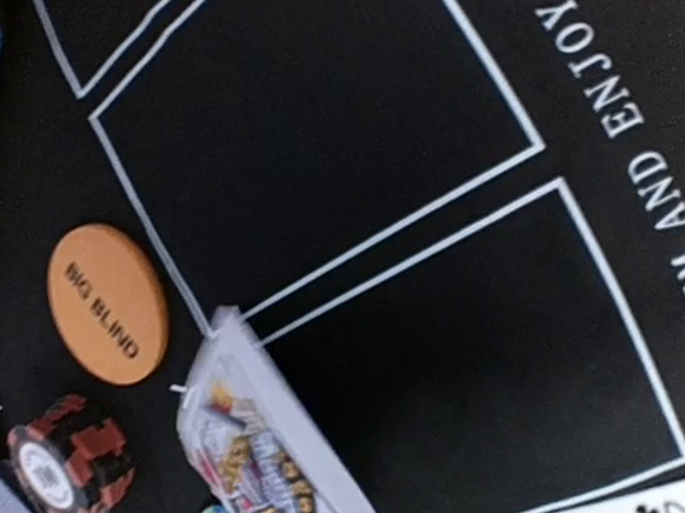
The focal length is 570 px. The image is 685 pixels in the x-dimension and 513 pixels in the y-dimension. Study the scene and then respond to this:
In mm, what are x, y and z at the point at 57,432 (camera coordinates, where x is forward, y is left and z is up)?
(161, 93, -54)

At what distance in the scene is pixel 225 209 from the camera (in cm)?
13.4

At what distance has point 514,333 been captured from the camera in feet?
0.37

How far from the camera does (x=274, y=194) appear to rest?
0.420 ft

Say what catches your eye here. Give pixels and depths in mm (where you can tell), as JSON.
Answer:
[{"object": "orange disc", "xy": [107, 303], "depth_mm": 156}, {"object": "tilted face card", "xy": [265, 468]}]

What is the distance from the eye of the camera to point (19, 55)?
15.2cm

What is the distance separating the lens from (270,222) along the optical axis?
13.0 centimetres

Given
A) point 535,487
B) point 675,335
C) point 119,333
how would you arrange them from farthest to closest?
point 119,333 > point 535,487 > point 675,335

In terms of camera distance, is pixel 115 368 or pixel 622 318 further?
pixel 115 368

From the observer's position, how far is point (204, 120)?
0.429ft

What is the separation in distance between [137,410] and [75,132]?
8.6 centimetres

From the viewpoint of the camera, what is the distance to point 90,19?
0.14m

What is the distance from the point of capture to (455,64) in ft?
0.34

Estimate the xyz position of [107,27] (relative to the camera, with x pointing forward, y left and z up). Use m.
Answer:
(0.136, 0.063, 0.062)

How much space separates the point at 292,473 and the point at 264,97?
0.08 metres

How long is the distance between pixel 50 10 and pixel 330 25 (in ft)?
0.30

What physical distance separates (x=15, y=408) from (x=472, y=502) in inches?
7.21

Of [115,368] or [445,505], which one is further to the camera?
[115,368]
